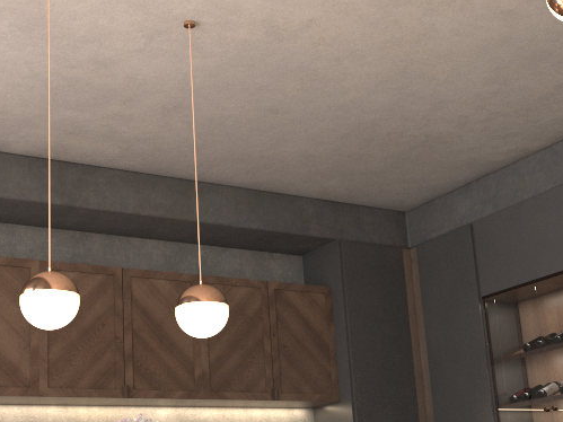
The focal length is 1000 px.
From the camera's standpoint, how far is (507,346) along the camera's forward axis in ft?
22.5

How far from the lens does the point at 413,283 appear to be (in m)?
7.73

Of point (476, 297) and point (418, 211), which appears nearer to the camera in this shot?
point (476, 297)

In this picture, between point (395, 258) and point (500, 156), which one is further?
point (395, 258)

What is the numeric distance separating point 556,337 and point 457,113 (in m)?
1.64

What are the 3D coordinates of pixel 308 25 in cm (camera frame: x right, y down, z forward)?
(13, -91, 495)

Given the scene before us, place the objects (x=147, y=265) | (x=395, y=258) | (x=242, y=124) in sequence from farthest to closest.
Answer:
(x=395, y=258), (x=147, y=265), (x=242, y=124)

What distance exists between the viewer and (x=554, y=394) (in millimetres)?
6445

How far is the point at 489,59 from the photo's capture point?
5.44 metres

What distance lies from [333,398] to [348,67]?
278cm

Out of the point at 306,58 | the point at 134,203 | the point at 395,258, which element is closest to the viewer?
the point at 306,58

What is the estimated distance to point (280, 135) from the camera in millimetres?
6280

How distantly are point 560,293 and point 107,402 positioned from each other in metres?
3.05

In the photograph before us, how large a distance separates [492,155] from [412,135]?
29.4 inches

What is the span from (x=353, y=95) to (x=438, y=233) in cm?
214

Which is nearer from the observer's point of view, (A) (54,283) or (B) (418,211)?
(A) (54,283)

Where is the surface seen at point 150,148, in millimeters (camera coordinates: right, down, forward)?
(-828, -394, 6336)

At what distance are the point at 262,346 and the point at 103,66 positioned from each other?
8.50 feet

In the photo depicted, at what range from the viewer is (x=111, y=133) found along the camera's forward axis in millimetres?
6071

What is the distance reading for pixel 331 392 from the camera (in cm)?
720

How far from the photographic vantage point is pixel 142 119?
232 inches

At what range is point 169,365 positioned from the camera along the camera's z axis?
657cm

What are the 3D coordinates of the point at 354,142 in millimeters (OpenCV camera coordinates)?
(474, -439, 6468)
